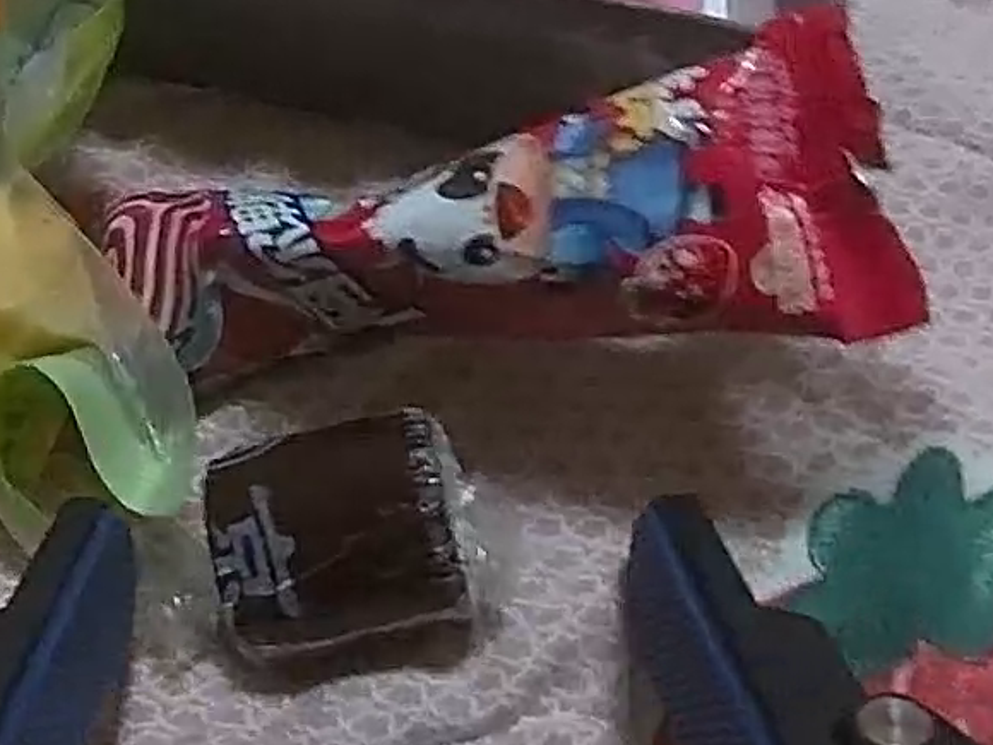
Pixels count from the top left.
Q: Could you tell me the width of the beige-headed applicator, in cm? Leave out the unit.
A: Beige-headed applicator not found
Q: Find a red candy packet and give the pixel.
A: (572, 214)
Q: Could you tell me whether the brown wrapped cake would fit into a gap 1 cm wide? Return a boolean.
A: False
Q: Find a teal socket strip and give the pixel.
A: No teal socket strip in this image
